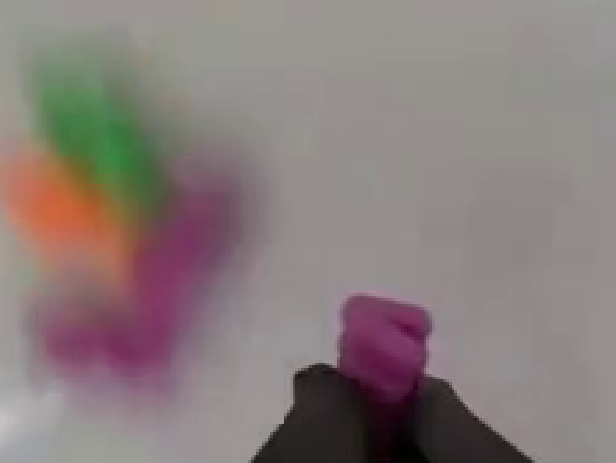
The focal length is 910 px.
Of the surface at (592, 37) and the surface at (110, 65), the more distant from the viewpoint is the surface at (110, 65).
The surface at (358, 43) sits one hundred eighty-two millimetres from the camera.
As for the surface at (302, 444) and the surface at (121, 73), the farther away is the surface at (121, 73).
